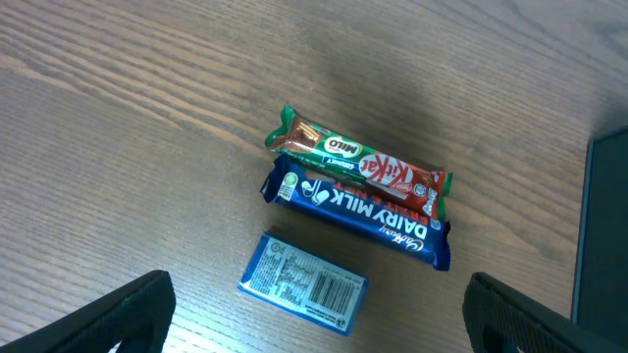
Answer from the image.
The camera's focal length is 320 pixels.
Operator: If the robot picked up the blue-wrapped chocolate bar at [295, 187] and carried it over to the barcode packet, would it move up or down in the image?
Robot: down
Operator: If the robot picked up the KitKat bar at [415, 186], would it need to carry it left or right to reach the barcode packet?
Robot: left
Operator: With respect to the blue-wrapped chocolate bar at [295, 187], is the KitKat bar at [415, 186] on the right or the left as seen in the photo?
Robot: right
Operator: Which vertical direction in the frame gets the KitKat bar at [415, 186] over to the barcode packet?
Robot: down
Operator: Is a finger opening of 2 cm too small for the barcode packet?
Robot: yes
